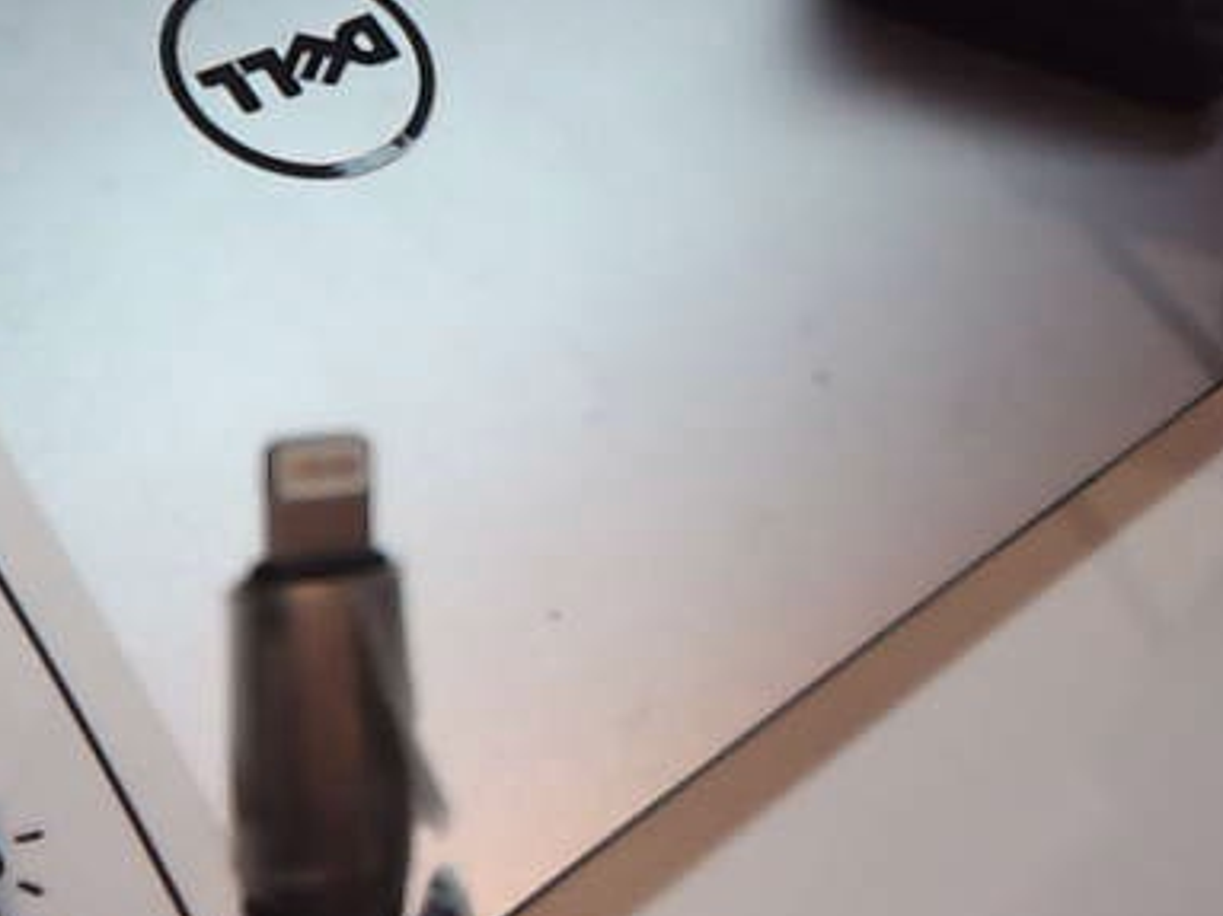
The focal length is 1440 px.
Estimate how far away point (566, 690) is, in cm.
18.0
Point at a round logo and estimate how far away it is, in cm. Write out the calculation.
Location: (298, 65)
Endpoints: (164, 67), (432, 67)
Span in the image = 432 − 164 = 268 px
True span ≈ 4.0 cm
Depth = focal length × true span ÷ span in the image = 1440 × 4.0 ÷ 268 = 21.5 cm
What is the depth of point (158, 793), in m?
0.161
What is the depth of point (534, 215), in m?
0.213
